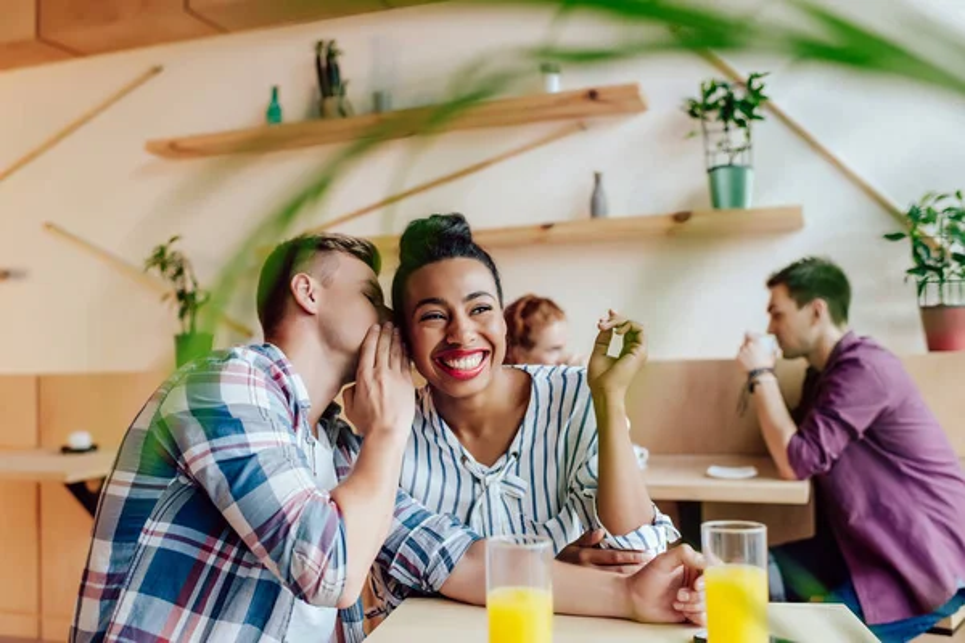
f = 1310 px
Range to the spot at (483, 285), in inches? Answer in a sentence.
Relative to the camera, the spot at (483, 285) sits at a depth of 78.8 in.
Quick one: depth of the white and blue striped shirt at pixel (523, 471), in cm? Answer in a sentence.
The depth of the white and blue striped shirt at pixel (523, 471) is 202.2 cm.
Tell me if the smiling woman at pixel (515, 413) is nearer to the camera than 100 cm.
no
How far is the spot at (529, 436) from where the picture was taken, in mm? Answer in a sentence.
In camera coordinates, the spot at (529, 436) has a depth of 2039 mm.
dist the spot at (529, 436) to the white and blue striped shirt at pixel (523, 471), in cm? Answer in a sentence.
The distance from the spot at (529, 436) to the white and blue striped shirt at pixel (523, 471) is 5.7 cm.
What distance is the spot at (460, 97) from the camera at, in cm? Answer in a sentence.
The spot at (460, 97) lies at roughly 83.8 cm from the camera.
